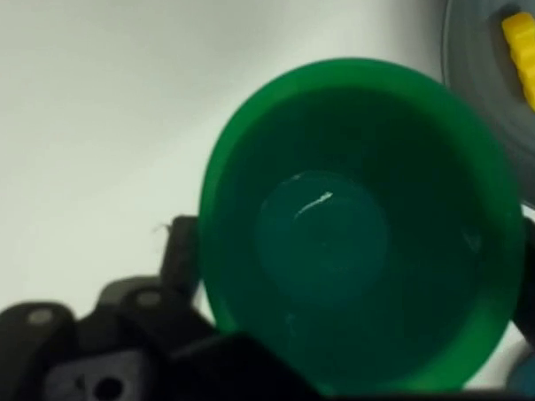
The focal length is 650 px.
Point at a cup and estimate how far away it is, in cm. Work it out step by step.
Location: (361, 337)
Edge pixels: (199, 227), (524, 227)
Apparent size = 524 - 199 = 325 px
Actual size ≈ 7.5 cm
Distance from the camera = focal length × actual size / apparent size = 650 × 7.5 / 325 = 15.0 cm
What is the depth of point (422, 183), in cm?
16.8
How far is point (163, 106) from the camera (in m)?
0.30
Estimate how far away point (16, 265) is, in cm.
34.8
